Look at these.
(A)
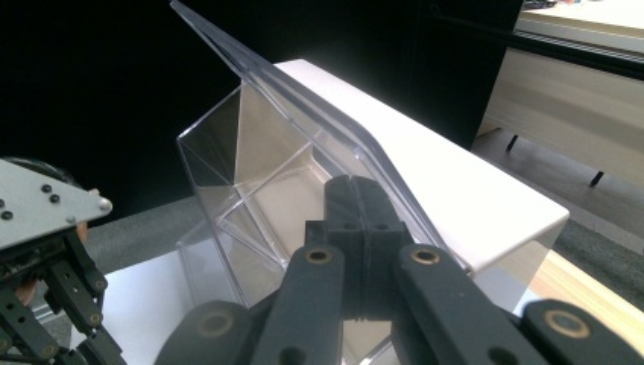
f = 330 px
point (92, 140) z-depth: 1089 millimetres
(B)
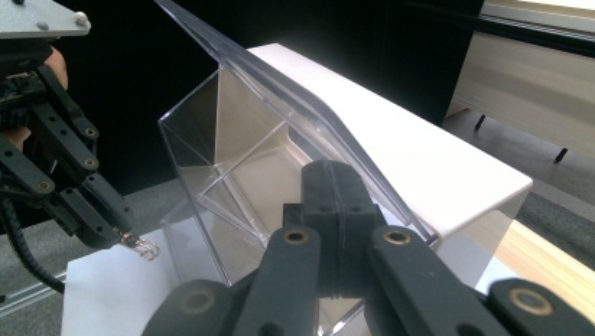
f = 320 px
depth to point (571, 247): 1154 millimetres
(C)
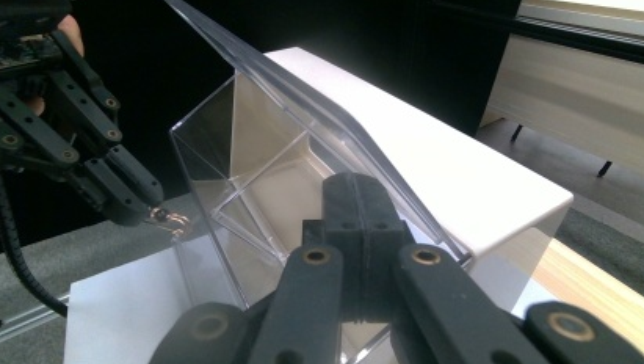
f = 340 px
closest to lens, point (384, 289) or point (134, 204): Point (384, 289)
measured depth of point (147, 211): 182 millimetres
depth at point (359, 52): 1279 millimetres
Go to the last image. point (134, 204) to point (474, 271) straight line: 164 millimetres
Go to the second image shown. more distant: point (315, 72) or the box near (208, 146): The box near (208, 146)
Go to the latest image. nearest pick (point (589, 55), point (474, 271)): Point (474, 271)
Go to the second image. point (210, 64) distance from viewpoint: 1169 millimetres
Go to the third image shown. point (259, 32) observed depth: 1070 millimetres
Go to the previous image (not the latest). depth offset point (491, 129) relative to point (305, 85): 1534 millimetres
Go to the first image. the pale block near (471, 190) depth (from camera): 159 millimetres
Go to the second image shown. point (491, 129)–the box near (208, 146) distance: 1876 millimetres
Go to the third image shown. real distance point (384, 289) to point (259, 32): 1127 millimetres
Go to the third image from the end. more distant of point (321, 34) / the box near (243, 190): Point (321, 34)
